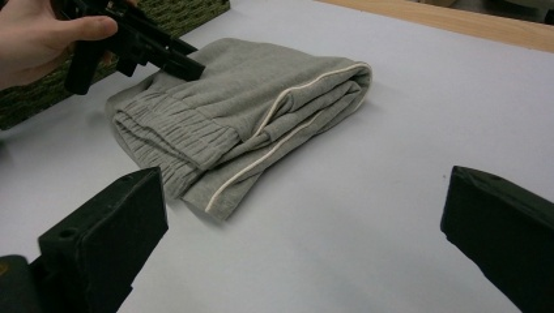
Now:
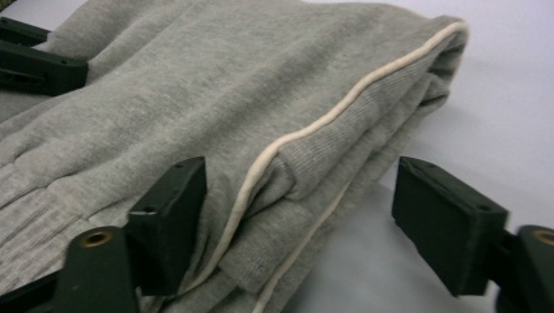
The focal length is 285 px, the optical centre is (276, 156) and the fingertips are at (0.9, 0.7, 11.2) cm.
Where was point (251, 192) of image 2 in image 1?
[278, 103]
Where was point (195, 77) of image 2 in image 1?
[260, 78]
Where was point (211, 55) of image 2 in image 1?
[268, 71]
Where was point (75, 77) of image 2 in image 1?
[198, 72]
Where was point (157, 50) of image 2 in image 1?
[243, 67]
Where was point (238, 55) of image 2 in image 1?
[280, 71]
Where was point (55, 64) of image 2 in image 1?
[194, 64]
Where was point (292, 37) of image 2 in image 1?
[305, 66]
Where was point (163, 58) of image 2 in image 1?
[246, 70]
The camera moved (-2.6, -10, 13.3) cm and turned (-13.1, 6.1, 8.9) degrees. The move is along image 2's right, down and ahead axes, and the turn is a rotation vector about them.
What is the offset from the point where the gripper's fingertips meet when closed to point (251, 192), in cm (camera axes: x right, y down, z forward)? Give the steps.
In image 1: (278, 103)
Lens distortion: small
With the camera's turn undone = (278, 103) rotated by (13.1, -6.1, -8.9) degrees = (232, 34)
Shift in y = 34 - 192 = -158 px
Pixels from centre = 34 - 156 = -122 px
Depth = (focal length * move down - pixels from centre * move ahead) / shift = (285 * (-10) - (-122) * 13.3) / (-158) = (-2850 - (-1622.6)) / (-158) = -1227.4 / (-158) = 7.8 cm
Right of the camera = (x - centre x) * depth / focal length = (251 - 276) * 7.8 / 285 = -0.7 cm
Down from the camera = (y - centre y) * depth / focal length = (192 - 156) * 7.8 / 285 = 1.0 cm
From the fingertips = (right, down, depth) - fingertips = (-0.7, 1.0, 7.8) - (0.9, 0.7, 11.2) = (-1.6, 0.3, -3.4) cm
Is that point where the fingertips would close? maybe
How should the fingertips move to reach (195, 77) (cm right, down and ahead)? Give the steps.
In image 1: (260, 78)
Lens distortion: small
With the camera's turn undone = (260, 78) rotated by (13.1, -6.1, -8.9) degrees = (207, 7)
Shift in y = 7 - 77 = -70 px
Pixels from centre = 7 - 156 = -149 px
Depth = (focal length * move down - pixels from centre * move ahead) / shift = (285 * (-10) - (-149) * 13.3) / (-70) = (-2850 - (-1981.7)) / (-70) = -868.3 / (-70) = 12.4 cm
Right of the camera = (x - centre x) * depth / focal length = (195 - 276) * 12.4 / 285 = -3.5 cm
Down from the camera = (y - centre y) * depth / focal length = (77 - 156) * 12.4 / 285 = -3.4 cm
From the fingertips = (right, down, depth) - fingertips = (-3.5, -3.4, 12.4) - (0.9, 0.7, 11.2) = (-4.4, -4.1, 1.2) cm
Is that point where the fingertips would close? no
